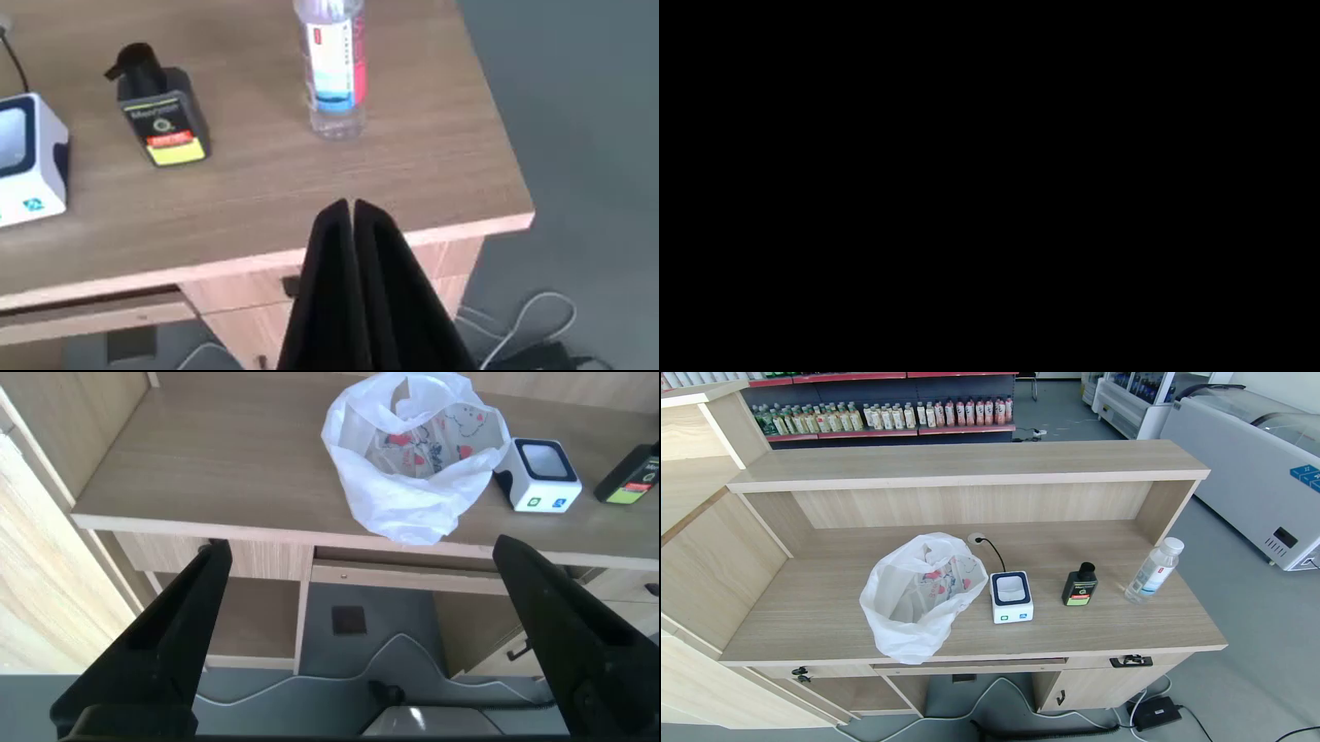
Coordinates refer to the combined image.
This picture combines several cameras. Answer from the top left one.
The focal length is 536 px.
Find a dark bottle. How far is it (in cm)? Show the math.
Location: (160, 112)
Opposite edges: (130, 43), (187, 163)
Size in the image = √((187 − 130)² + (163 − 43)²) = 133 px
True size ≈ 12.9 cm
Distance from the camera = focal length × true size ÷ size in the image = 536 × 12.9 ÷ 133 = 52.0 cm
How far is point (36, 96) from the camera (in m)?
0.536
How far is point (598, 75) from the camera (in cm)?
152.3
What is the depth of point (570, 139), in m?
1.434
